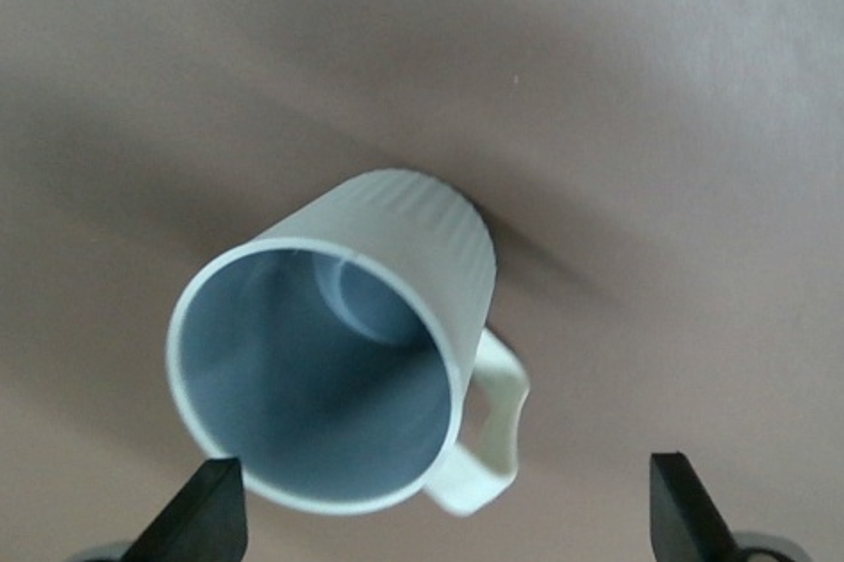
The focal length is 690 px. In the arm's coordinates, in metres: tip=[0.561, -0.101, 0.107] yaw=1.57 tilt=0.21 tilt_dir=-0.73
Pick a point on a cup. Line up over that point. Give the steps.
Cup: pixel (330, 343)
Going straight down, the gripper lands at: (477, 378)
Gap right in the picture ≈ -0.065 m
Gap up in the picture ≈ -0.018 m, ignoring height (the point only appears above the landing spot because of the viewpoint)
Picture right, in the arm's axes = (cos(yaw), sin(yaw)) = (cos(1.57), sin(1.57)) = (0.001, 1.000)
Picture up, in the arm's axes = (-sin(yaw), cos(yaw)) = (-1.000, 0.001)
Move = gap right · picture right + gap up · picture up = -0.065 · (0.001, 1.000) + (-0.018) · (-1.000, 0.001) = (0.018, -0.065) m
Target = tip + move = (0.561, -0.101) + (0.018, -0.065) = (0.579, -0.166) m
Length of the move = √(0.018² + (-0.065)²) = 0.067 m
Lined up to begin with (within 0.02 m)? 0.067 ≥ 0.02, so no
